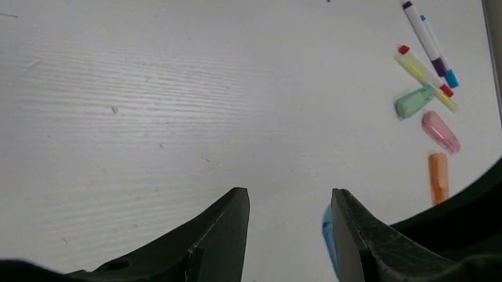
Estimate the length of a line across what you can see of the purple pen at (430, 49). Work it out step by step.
True size ≈ 12.6 cm
Endpoints: (405, 1), (445, 76)
Size in the image = sqrt((445 - 405)^2 + (76 - 1)^2) = 85 px
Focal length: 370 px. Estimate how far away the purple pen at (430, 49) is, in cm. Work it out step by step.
Depth = focal length * true size / size in the image = 370 * 12.6 / 85 = 54.8 cm
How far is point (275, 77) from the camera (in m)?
0.360
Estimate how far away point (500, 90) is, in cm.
72.8
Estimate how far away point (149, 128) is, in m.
0.280
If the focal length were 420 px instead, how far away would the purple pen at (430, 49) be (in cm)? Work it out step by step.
Depth = focal length * true size / size in the image = 420 * 12.6 / 85 = 62.3 cm
